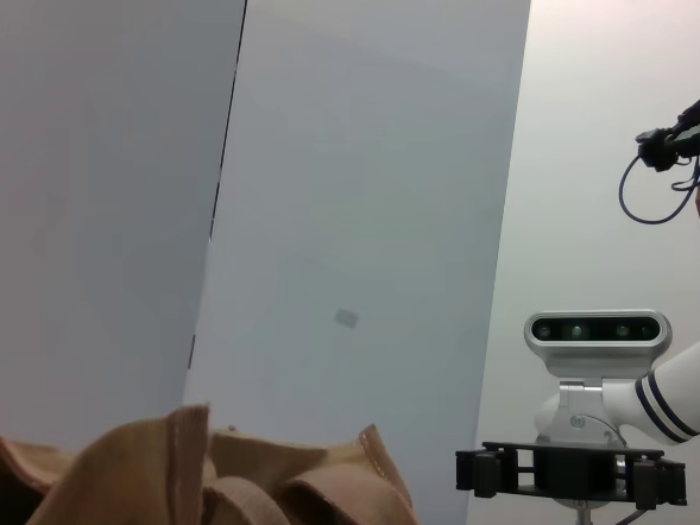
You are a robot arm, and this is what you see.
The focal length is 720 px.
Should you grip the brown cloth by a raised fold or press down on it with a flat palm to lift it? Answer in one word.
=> Fold
Is the surface at <448, 272> farther from the camera than the surface at <74, 343>, or is it the other way around?
=> surface at <448, 272>
So how far away from us is the pale wall seen at <363, 190> in this picture? Report lengths in inches.
=> 40.0
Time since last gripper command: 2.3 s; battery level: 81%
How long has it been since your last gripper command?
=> It has been 2.3 s since my last gripper command.
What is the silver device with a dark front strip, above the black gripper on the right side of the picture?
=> A depth camera
What's the distance to the surface at <680, 277> from the camera position? Report lengths in inches.
=> 37.3
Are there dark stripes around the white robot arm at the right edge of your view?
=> Yes, the white arm has dark stripes around it.
